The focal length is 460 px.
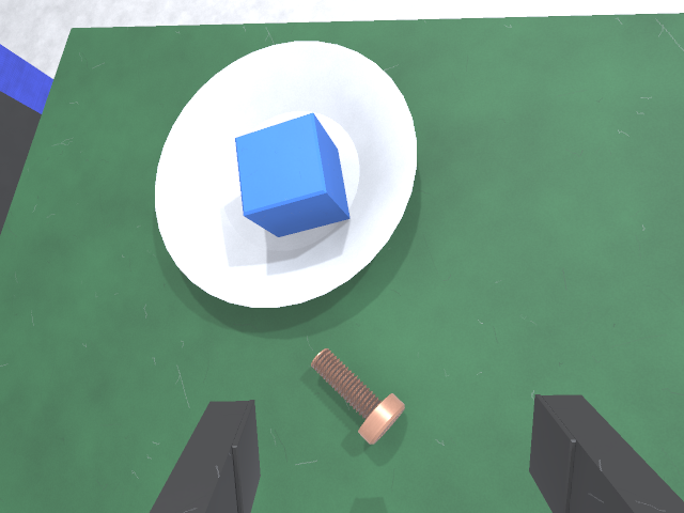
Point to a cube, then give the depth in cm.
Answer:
[291,176], 20.1 cm

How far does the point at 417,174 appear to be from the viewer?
0.766 ft

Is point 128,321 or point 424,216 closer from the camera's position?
point 424,216

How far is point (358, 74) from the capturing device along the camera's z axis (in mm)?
236

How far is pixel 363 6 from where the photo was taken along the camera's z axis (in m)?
1.256

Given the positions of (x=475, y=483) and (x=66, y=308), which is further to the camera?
(x=66, y=308)

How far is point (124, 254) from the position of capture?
0.277 metres

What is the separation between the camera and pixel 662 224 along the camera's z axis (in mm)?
196

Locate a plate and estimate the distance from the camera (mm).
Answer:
[212, 176], 262 mm

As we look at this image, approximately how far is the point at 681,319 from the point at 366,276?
0.443 ft

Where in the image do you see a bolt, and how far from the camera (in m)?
[359,397], 0.202 m

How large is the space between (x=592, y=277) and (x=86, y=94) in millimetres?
334

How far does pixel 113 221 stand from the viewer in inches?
11.21

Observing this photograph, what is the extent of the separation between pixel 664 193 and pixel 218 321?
0.731 feet

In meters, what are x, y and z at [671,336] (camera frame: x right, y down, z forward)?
(0.135, 0.033, 0.186)

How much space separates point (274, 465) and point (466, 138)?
0.188 metres

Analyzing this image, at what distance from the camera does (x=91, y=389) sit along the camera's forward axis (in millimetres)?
262

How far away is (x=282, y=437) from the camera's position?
0.224 metres

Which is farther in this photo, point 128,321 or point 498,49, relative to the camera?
point 128,321

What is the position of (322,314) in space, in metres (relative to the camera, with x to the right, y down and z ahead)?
(-0.010, 0.030, 0.232)
